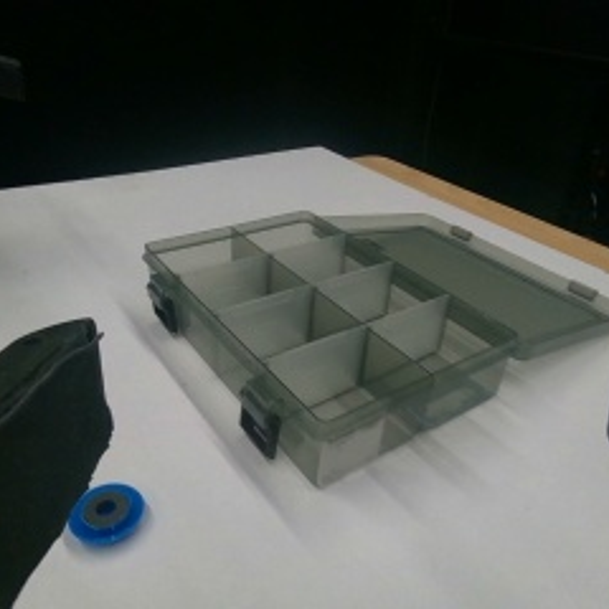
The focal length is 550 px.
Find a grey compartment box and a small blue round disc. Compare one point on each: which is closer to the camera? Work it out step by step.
Grey compartment box: pixel (300, 290), depth ≈ 31.6 cm
Small blue round disc: pixel (110, 508), depth ≈ 22.6 cm
Comparison: 22.6 < 31.6
Closer to the camera: small blue round disc
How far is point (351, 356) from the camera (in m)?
0.29
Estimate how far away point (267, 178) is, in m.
0.61
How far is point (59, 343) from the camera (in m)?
0.08
